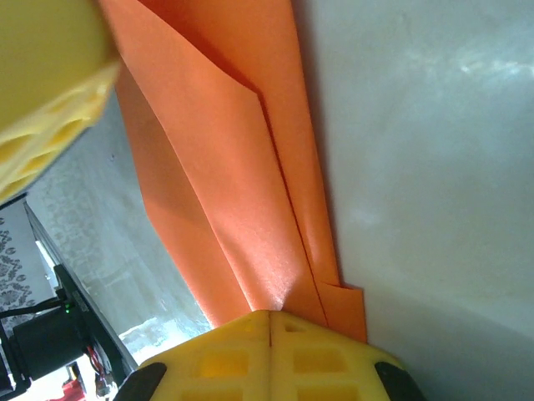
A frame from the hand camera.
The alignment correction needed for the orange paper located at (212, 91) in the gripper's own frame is 1.3 centimeters to the left and 6.3 centimeters up.
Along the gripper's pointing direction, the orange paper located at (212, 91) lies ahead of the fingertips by 0.8 centimeters.
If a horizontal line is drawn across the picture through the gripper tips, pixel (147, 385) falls below it.
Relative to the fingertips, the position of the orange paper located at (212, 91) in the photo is higher.
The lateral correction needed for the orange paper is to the left.
